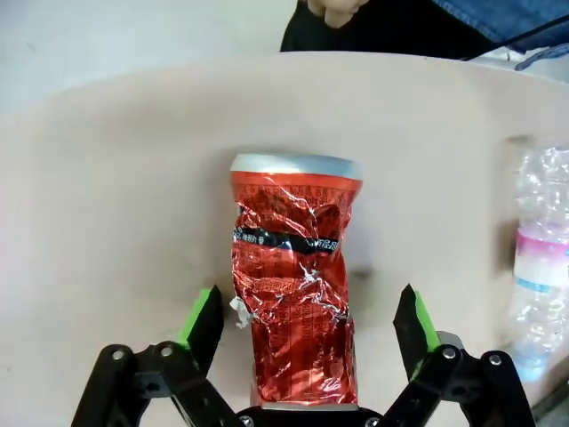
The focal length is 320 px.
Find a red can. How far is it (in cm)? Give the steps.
Location: (297, 293)
Opposite edges: (233, 278), (346, 280)
Size in pixels = sqrt((346 - 233)^2 + (280 - 278)^2) = 113 px
True size ≈ 4.4 cm
Depth = focal length * true size / size in pixels = 320 * 4.4 / 113 = 12.5 cm
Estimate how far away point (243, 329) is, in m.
0.154
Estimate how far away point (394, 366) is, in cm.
17.7
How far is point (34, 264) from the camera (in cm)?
12.9
